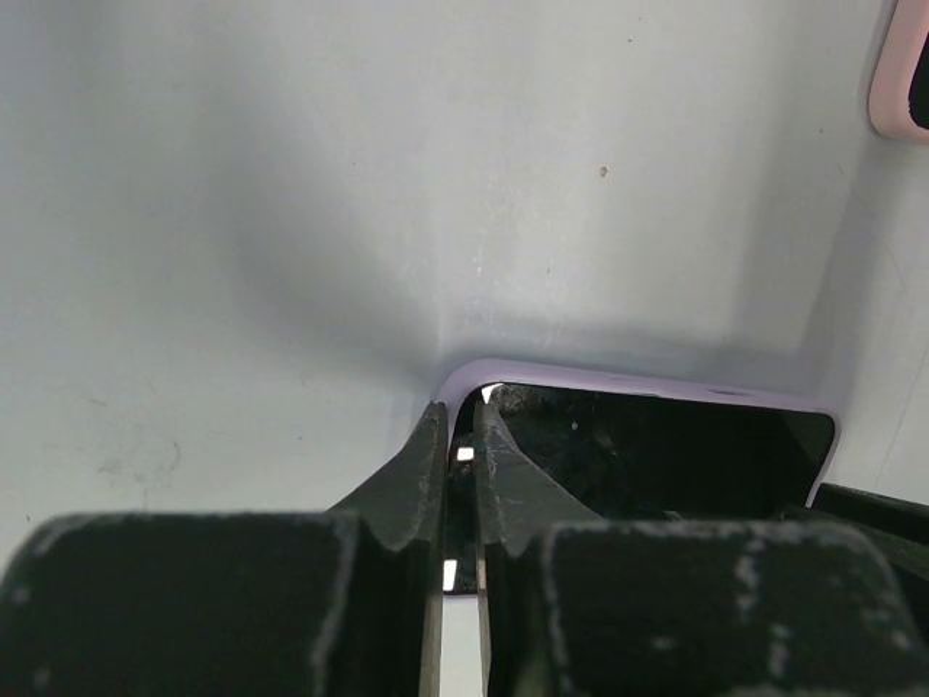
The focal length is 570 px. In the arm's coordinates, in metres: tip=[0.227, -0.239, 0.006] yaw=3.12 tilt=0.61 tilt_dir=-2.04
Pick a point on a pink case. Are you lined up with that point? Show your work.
Pink case: pixel (889, 100)
Spot straight below the gripper: (460, 417)
Offset right in the picture: about 0.123 m
Offset up in the picture: about 0.080 m
Picture right, in the arm's axes = (cos(yaw), sin(yaw)) = (cos(3.12), sin(3.12)) = (-1.000, 0.022)
Picture up, in the arm's axes = (-sin(yaw), cos(yaw)) = (-0.022, -1.000)
Move = offset right * picture right + offset up * picture up = 0.123 * (-1.000, 0.022) + 0.080 * (-0.022, -1.000) = (-0.125, -0.077) m
Target = tip + move = (0.227, -0.239) + (-0.125, -0.077) = (0.102, -0.316) m
Length of the move = sqrt((-0.125)^2 + (-0.077)^2) = 0.147 m
Lined up (within 0.02 m)? 0.147 >= 0.02, so no
